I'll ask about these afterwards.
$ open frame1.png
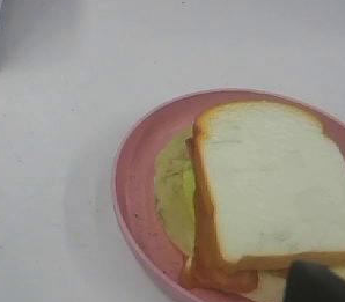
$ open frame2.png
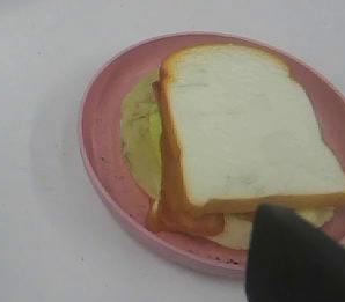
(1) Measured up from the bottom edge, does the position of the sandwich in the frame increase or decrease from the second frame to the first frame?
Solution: Decrease.
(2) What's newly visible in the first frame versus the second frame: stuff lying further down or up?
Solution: Up.
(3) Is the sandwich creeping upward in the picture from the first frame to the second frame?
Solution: Yes.
